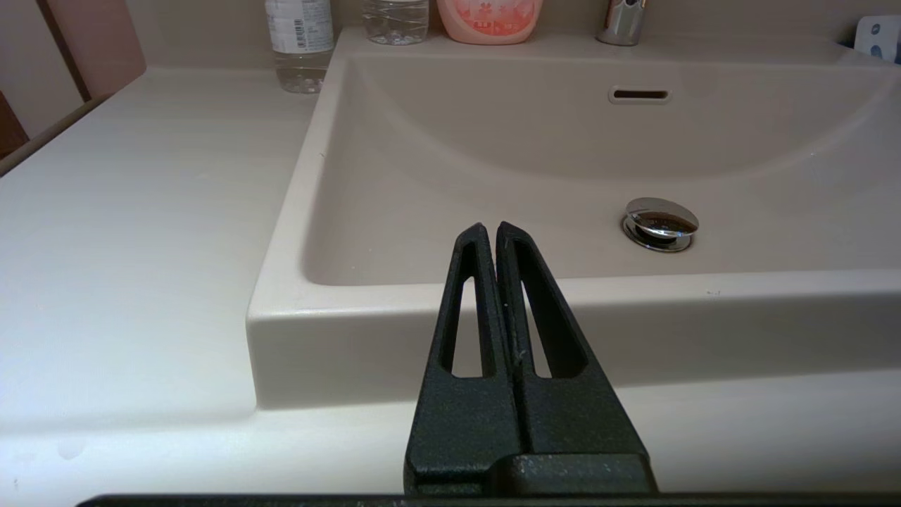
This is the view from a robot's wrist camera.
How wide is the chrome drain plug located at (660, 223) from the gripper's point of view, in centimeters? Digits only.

6.5

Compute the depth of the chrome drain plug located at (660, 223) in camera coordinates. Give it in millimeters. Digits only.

414

